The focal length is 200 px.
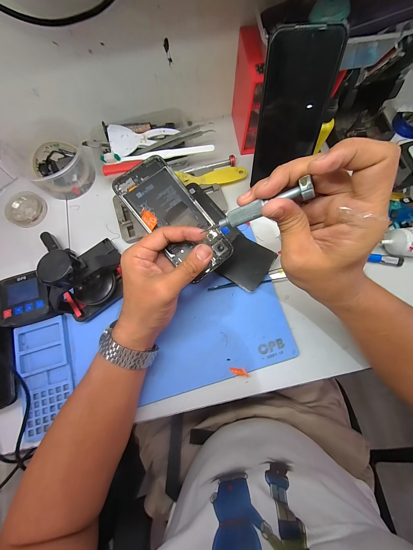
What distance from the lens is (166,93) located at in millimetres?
336

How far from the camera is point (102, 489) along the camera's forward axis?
0.778ft

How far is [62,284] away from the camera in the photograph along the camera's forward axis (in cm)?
21.1

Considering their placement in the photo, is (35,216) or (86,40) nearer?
(86,40)

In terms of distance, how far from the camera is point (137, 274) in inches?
8.16

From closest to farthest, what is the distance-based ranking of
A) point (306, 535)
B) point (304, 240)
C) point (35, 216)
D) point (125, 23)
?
point (304, 240)
point (306, 535)
point (125, 23)
point (35, 216)

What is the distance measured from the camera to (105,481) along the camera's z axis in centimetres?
24.0

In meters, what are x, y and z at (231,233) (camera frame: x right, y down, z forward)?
(0.040, -0.067, 0.325)

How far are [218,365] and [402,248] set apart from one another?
31.5 cm

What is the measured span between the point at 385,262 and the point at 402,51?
26.8 cm

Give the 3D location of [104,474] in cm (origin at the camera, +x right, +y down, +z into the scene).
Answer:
(-11.6, 22.8, 23.3)

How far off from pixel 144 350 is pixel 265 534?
0.240 meters

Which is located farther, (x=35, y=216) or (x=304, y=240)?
(x=35, y=216)

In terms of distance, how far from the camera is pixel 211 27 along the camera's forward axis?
277 mm

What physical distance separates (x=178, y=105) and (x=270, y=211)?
1.075 feet

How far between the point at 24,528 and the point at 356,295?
381mm

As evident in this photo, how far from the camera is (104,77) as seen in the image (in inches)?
12.11

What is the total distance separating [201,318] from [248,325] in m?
0.070

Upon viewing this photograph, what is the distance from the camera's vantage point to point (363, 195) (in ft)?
0.457

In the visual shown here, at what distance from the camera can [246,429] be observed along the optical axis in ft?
1.157

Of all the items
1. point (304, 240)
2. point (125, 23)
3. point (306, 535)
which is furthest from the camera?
point (125, 23)

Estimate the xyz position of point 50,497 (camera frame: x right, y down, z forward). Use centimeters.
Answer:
(-15.2, 21.8, 19.9)

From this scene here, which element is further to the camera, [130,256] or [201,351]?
[201,351]
